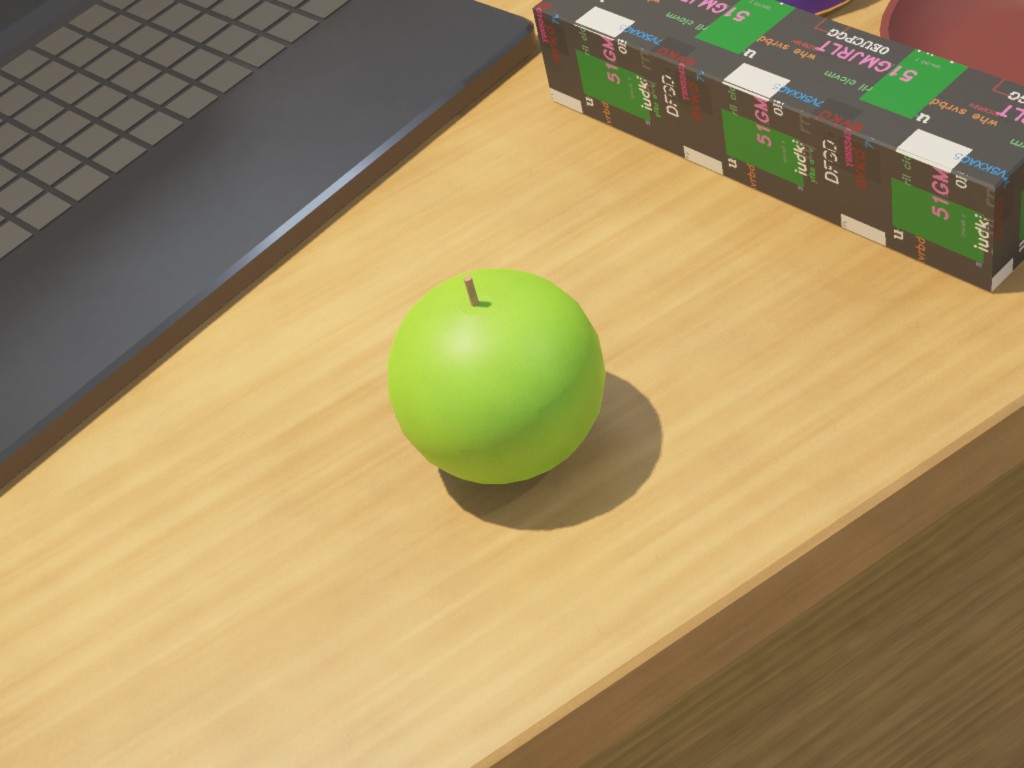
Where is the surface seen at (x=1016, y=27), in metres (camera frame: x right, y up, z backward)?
(0.185, 0.131, -0.571)

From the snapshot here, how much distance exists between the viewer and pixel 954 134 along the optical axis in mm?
477

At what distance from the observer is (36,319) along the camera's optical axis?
0.55m

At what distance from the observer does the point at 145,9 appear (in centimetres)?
68.7

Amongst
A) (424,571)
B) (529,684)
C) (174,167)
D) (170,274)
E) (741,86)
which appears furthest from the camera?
(174,167)

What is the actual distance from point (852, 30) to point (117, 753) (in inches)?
12.92

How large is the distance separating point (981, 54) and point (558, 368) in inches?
9.17

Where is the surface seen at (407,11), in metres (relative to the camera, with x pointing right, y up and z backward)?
(-0.043, 0.154, -0.645)

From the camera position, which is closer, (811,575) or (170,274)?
(811,575)

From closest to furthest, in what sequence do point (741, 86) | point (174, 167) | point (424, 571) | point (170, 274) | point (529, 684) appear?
point (529, 684), point (424, 571), point (741, 86), point (170, 274), point (174, 167)

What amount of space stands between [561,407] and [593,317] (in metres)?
0.08

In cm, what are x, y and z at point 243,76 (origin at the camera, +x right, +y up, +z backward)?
(-10.9, 12.5, -63.4)

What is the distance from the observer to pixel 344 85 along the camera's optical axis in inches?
24.29

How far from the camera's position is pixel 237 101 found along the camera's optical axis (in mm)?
624

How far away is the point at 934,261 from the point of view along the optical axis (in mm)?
498

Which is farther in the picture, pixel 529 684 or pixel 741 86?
pixel 741 86

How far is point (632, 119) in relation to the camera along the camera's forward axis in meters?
0.57

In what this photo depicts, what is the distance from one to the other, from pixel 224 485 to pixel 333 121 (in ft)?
0.56

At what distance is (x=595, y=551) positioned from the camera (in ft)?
1.47

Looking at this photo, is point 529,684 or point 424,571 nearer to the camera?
point 529,684

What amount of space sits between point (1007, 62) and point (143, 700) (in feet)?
1.21

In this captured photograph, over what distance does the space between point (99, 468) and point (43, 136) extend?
0.18 metres

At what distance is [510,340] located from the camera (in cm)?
43.4
